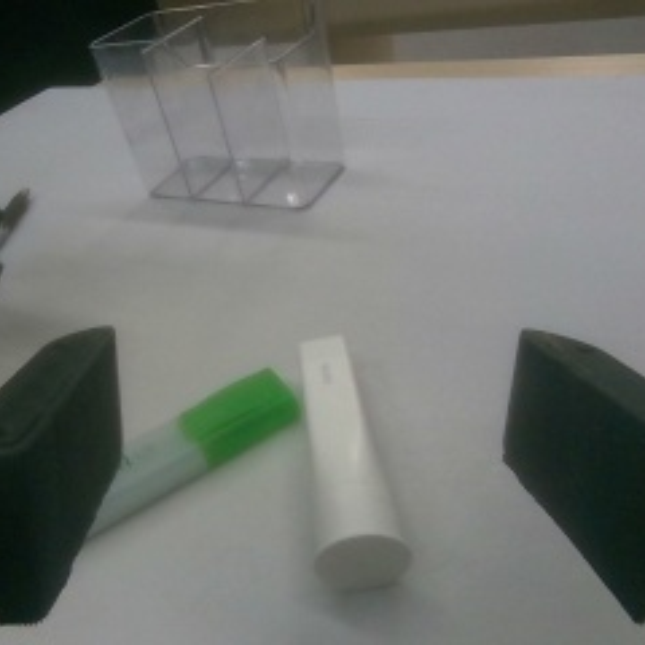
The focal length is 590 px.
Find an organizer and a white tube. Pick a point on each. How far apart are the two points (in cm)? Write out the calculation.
Organizer: at (216, 71), depth ≈ 30.5 cm
White tube: at (361, 546), depth ≈ 15.4 cm
Gap in the image plane ≈ 19.7 cm
Depth gap = 30.5 - 15.4 = 15.1 cm
Total distance = √(gap in the image plane² + depth gap²) = √(19.7² + 15.1²) = 24.8 cm
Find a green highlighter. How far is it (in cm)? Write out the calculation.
Location: (251, 409)
Edge pixels: (169, 424), (198, 476)
Size in the image = √((198 - 169)² + (476 - 424)²) = 60 px
Actual size ≈ 2.1 cm
Distance = focal length × actual size / size in the image = 590 × 2.1 / 60 = 20.6 cm
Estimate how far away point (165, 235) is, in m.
0.36
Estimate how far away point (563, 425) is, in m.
0.08
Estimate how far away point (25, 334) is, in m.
0.31
